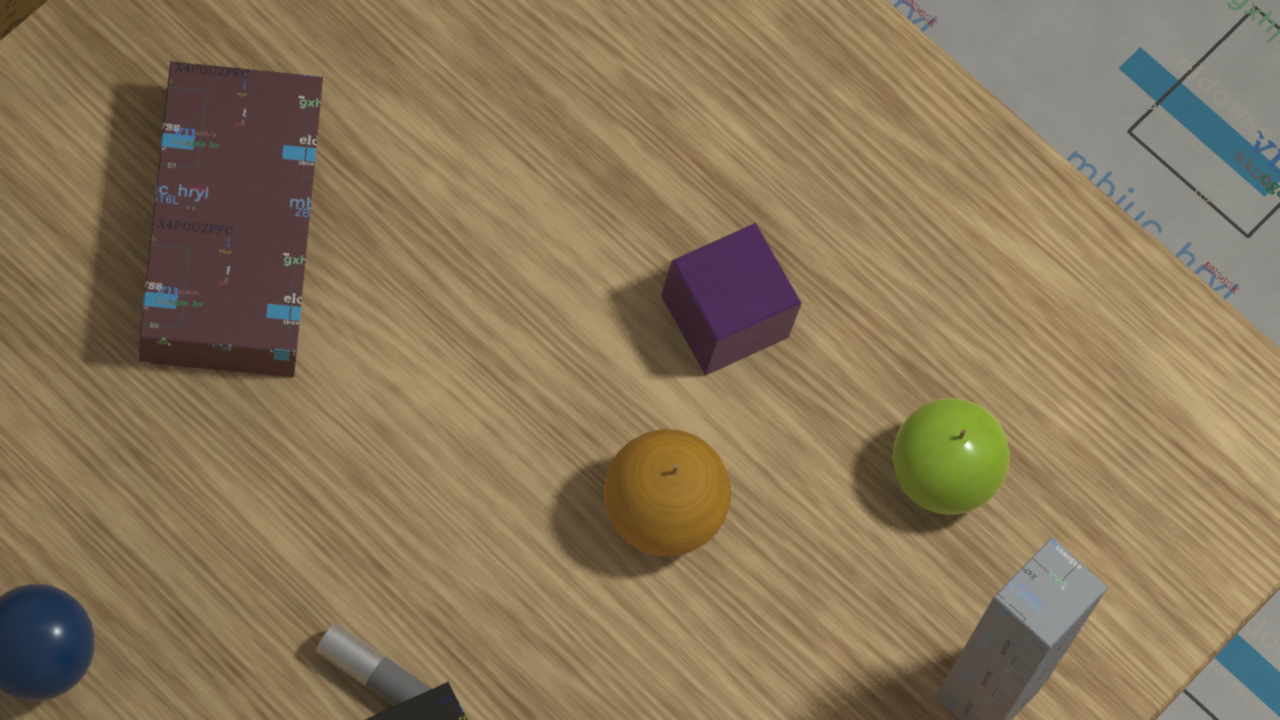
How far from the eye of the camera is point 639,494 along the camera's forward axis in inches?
99.19

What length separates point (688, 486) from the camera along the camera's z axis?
2519mm

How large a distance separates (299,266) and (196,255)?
2.40 inches

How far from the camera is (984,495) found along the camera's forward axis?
8.414 feet

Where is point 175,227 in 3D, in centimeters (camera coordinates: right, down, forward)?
(-27.5, -7.8, 257.2)

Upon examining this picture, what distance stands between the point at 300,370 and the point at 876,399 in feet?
1.139

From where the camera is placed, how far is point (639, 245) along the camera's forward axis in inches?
104.20

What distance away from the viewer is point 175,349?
2.559 metres

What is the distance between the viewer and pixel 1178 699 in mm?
3531

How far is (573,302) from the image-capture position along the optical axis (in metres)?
2.628

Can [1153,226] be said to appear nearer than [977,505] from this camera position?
No

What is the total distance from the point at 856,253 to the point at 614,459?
0.223 m

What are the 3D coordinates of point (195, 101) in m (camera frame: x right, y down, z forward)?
(-0.266, -0.155, 2.604)

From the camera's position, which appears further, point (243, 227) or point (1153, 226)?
point (1153, 226)

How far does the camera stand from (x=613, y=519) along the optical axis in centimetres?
254.0

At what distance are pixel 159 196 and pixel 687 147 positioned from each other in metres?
0.330

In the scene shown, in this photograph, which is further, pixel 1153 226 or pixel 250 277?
pixel 1153 226
